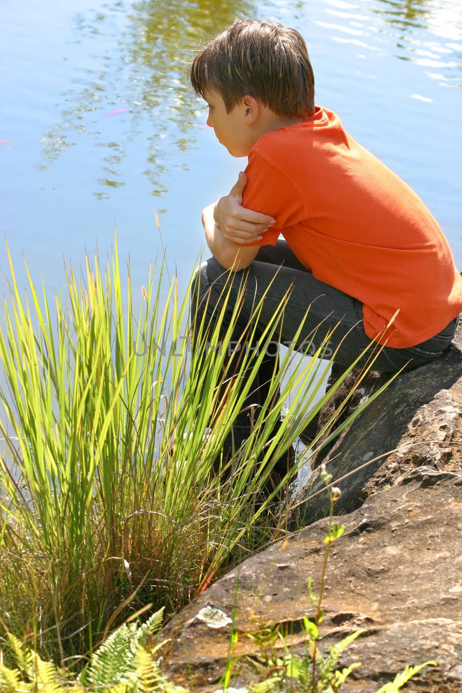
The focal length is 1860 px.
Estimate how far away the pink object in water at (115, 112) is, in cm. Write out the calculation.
Opposite edges: (103, 116), (127, 109)
Actual span ≈ 7.0 cm
Apparent span = √((127 - 103)² + (116 - 109)²) = 25 px
Distance from the camera = focal length × actual span / apparent span = 1860 × 7.0 / 25 = 520.8 cm
